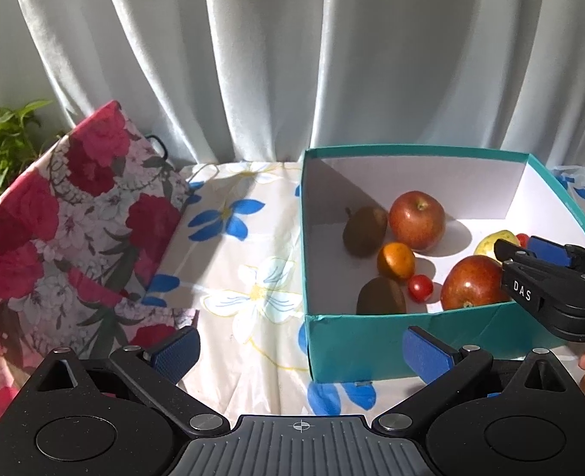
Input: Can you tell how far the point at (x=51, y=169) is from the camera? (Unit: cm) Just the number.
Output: 26.7
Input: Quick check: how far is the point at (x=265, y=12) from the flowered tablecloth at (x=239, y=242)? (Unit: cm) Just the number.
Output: 30.3
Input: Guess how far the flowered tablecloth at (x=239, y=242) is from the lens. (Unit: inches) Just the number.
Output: 15.3
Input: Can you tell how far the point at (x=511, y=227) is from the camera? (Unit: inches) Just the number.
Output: 14.4
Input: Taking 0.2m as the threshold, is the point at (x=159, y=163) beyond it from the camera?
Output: Yes.
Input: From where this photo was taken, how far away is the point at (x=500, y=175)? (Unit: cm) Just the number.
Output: 33.2
